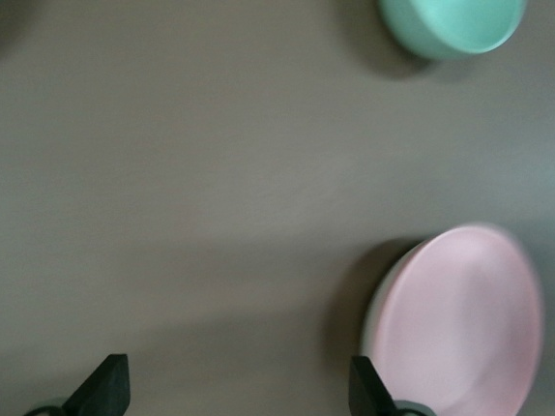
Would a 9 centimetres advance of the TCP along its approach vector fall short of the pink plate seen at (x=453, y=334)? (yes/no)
Yes.
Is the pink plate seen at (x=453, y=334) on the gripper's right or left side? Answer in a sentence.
Horizontally, the pink plate seen at (x=453, y=334) is offset from the gripper to the right.
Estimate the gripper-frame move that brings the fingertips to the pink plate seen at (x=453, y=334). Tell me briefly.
It's 19.3 centimetres right, 4.8 centimetres down and 18.8 centimetres forward.
